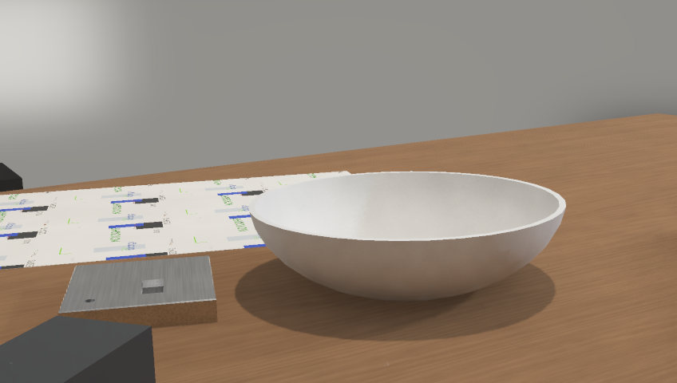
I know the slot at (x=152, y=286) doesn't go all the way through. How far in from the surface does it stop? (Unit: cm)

0.4

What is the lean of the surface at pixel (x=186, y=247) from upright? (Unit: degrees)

90

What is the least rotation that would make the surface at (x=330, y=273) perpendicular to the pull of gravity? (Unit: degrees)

49

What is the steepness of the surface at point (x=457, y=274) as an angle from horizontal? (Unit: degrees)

51

